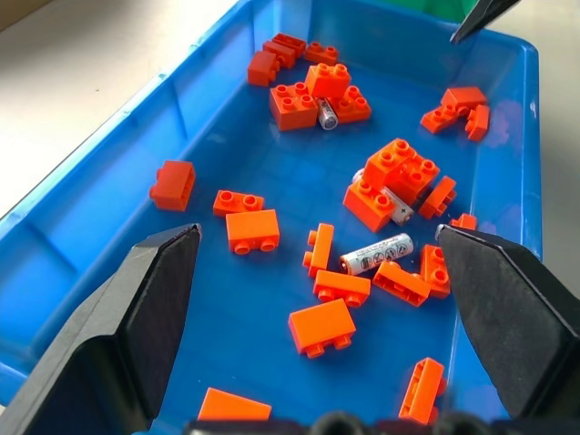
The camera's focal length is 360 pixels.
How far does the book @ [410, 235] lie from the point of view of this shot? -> can't see any book
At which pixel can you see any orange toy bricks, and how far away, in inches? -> [250, 229], 8.2 in
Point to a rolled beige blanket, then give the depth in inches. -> not in frame
